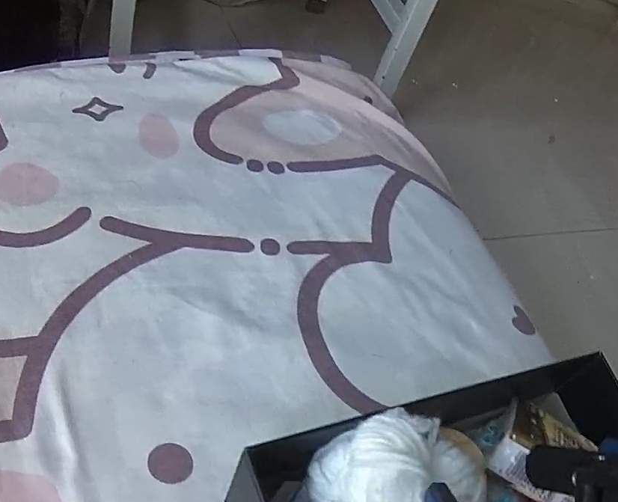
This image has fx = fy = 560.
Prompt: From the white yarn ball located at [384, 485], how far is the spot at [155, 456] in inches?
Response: It's about 4.9 inches.

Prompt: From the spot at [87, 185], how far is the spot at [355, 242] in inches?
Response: It's about 7.1 inches.

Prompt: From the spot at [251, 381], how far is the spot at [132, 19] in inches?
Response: It's about 18.4 inches.

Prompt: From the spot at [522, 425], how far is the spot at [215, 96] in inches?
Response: It's about 13.2 inches.

